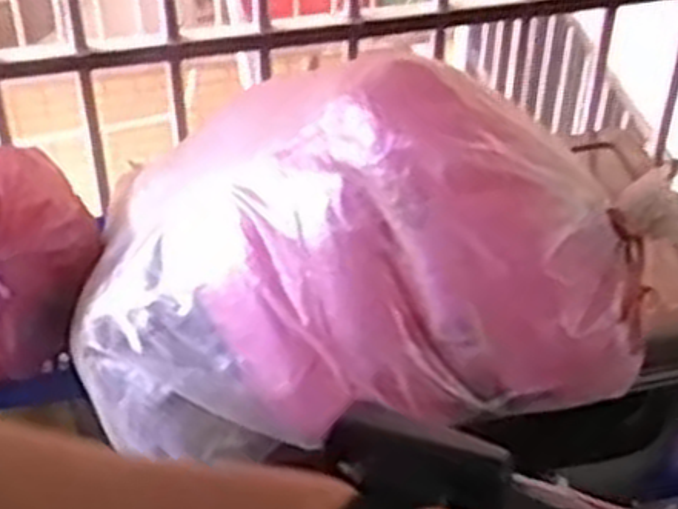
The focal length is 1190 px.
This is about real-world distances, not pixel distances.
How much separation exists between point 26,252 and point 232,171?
236 millimetres

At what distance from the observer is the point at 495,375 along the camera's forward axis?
3.607ft

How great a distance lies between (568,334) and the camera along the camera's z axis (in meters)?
1.059

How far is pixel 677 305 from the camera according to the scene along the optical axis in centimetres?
131.1

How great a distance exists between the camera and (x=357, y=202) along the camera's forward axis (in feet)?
3.568

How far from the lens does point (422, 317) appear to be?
108.0 centimetres

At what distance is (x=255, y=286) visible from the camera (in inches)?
45.18

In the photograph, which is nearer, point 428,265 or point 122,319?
point 428,265

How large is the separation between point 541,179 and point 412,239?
0.123 meters

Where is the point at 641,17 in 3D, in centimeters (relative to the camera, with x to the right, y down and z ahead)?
(39.3, -30.8, 158.1)

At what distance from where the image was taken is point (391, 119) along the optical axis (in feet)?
3.467

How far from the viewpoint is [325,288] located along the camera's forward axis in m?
1.112

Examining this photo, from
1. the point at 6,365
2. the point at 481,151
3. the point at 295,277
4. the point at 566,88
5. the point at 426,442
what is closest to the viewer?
the point at 426,442

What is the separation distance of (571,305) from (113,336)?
1.480 feet

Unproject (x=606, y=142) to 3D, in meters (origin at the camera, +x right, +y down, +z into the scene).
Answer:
(0.332, -0.140, 1.506)

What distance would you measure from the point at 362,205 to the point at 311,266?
0.080m

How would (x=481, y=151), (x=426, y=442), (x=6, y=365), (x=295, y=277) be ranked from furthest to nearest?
(x=6, y=365) → (x=295, y=277) → (x=481, y=151) → (x=426, y=442)

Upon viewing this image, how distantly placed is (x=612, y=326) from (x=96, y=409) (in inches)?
20.31

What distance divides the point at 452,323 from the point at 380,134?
181 millimetres

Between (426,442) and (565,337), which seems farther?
(565,337)

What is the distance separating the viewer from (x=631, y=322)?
1067 mm

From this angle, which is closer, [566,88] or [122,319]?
[122,319]

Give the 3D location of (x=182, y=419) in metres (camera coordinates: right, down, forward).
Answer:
(-0.155, 0.163, 1.169)
